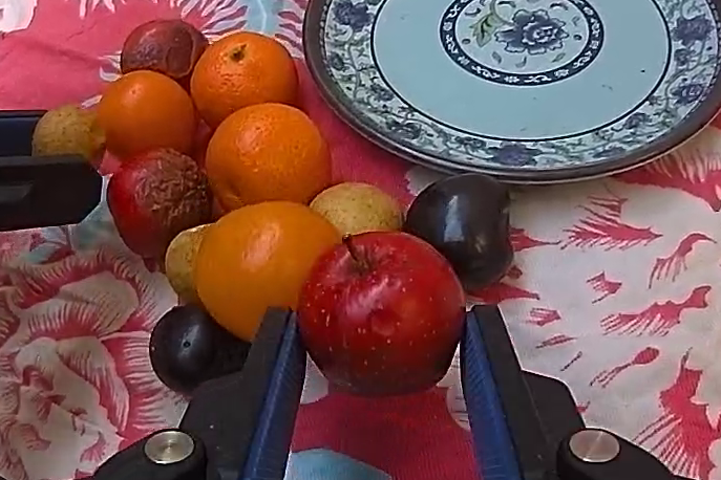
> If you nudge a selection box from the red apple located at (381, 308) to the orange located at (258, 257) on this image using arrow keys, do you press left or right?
left
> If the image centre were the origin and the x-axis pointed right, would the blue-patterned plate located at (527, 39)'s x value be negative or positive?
positive
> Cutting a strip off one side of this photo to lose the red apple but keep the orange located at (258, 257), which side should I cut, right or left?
right
